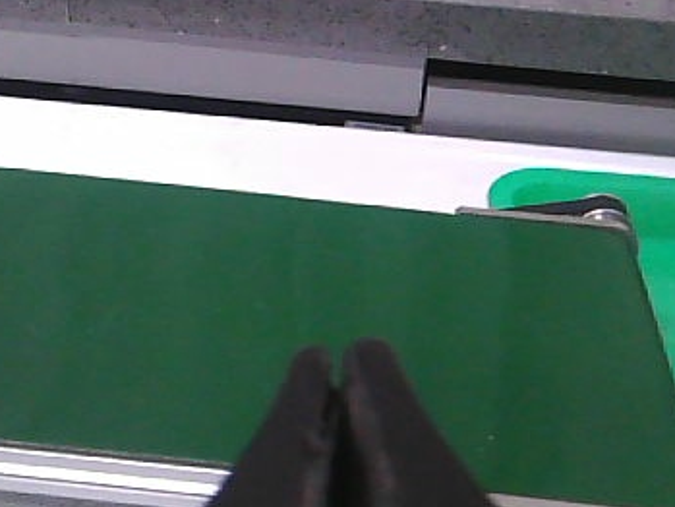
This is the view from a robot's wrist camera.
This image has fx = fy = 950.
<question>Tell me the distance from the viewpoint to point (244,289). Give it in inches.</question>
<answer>14.7in.</answer>
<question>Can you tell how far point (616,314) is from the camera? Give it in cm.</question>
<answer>That's 37.6cm.</answer>
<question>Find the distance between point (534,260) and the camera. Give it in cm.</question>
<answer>It's about 40.0cm away.</answer>
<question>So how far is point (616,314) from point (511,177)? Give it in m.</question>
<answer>Around 0.159m.</answer>
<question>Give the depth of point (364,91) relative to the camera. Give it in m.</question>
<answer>Maybe 0.605m.</answer>
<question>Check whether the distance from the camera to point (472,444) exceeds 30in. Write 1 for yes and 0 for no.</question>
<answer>0</answer>
